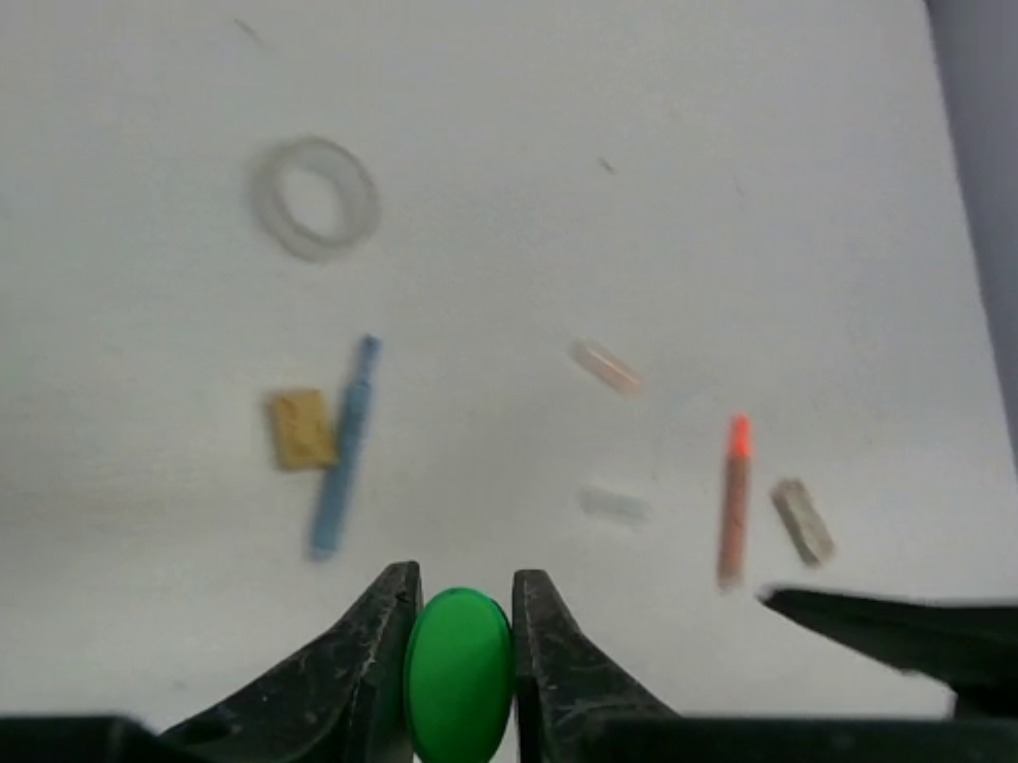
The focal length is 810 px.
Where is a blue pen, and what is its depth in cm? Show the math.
Pixel: (338, 482)
Opposite edges: (320, 557), (372, 337)
Apparent span = √((372 − 320)² + (557 − 337)²) = 226 px
Physical span ≈ 10.5 cm
Distance from the camera = focal length × physical span / apparent span = 810 × 10.5 / 226 = 37.6 cm
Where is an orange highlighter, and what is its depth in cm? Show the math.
Pixel: (741, 430)
Opposite edges: (729, 587), (741, 417)
Apparent span = √((741 − 729)² + (587 − 417)²) = 170 px
Physical span ≈ 10.6 cm
Distance from the camera = focal length × physical span / apparent span = 810 × 10.6 / 170 = 50.5 cm
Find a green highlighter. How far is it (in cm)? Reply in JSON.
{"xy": [461, 650], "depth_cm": 12.7}
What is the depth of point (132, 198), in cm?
33.2
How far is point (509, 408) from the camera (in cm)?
41.6
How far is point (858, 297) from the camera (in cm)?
57.9
